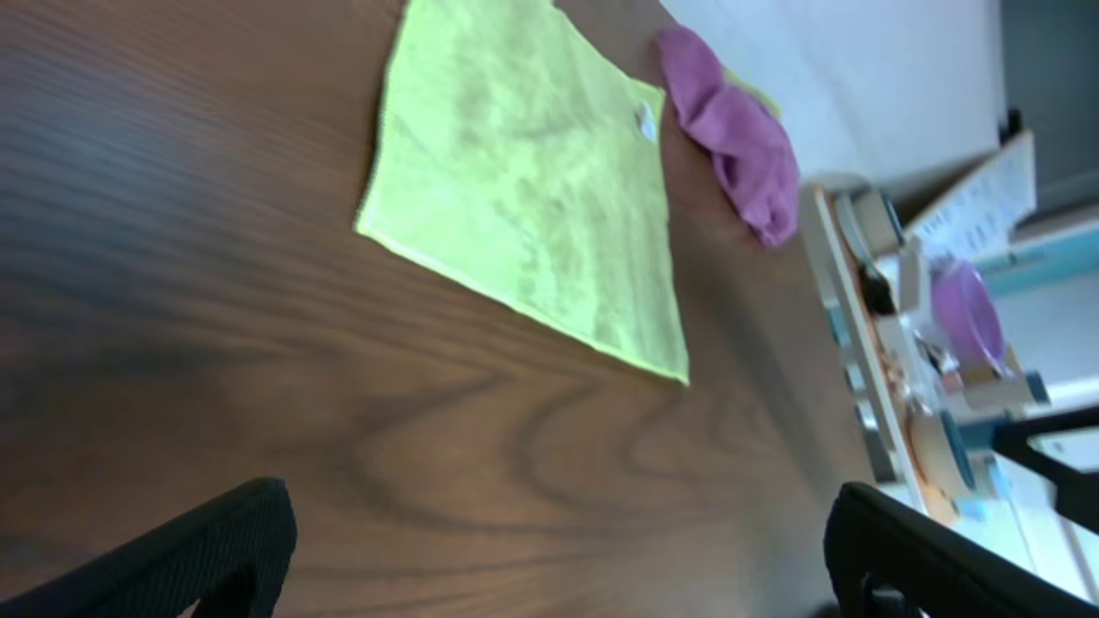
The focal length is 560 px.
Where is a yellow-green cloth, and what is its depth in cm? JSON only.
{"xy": [517, 199], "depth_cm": 33.7}
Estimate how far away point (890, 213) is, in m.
1.327
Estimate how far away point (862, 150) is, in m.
1.239
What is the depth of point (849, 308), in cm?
118.8
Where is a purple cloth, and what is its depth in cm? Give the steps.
Position in the image: (727, 121)
Edges: (705, 147), (764, 109)
Span in the image = √((764 − 705)² + (147 − 109)²) = 70 px
Real span ≈ 8.0 cm
Depth = focal length × real span ÷ span in the image = 560 × 8.0 ÷ 70 = 64.0 cm
